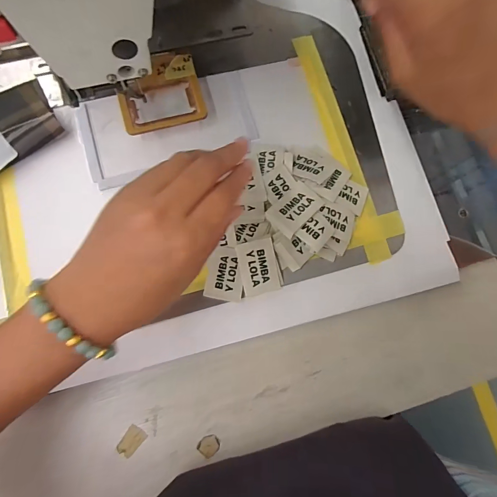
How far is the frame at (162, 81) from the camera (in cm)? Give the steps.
Edge pixels: (118, 101), (199, 82)
Real size ≈ 8.3 cm
Apparent size = √((199 − 118)² + (101 − 82)²) = 83 px
Focal length ≈ 330 px
Depth = focal length × real size / apparent size = 330 × 8.3 / 83 = 33.0 cm
